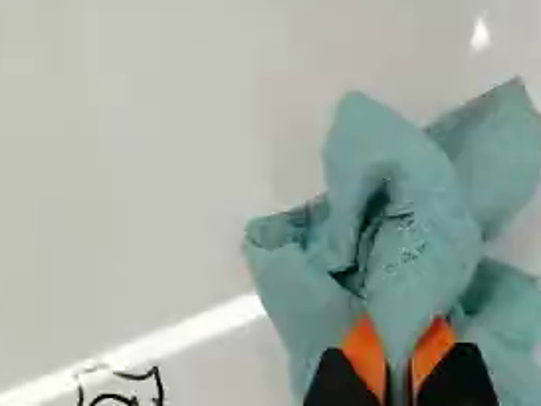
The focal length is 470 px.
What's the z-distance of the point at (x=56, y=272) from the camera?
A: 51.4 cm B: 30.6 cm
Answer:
B
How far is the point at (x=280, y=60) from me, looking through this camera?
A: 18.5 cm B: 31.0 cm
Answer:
B
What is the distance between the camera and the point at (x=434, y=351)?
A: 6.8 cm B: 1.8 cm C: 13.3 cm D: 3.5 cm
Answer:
C
